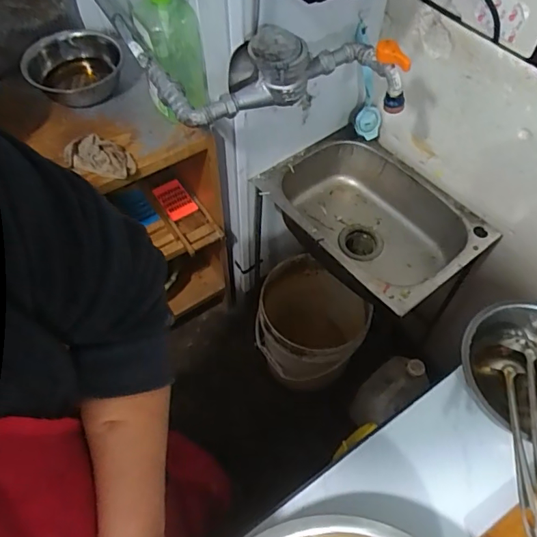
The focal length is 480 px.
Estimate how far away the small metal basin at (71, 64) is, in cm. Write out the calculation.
Endpoints: (19, 64), (122, 64)
Physical size ≈ 21.2 cm
Apparent size = 122 - 19 = 103 px
Depth = focal length × physical size / apparent size = 480 × 21.2 / 103 = 98.8 cm
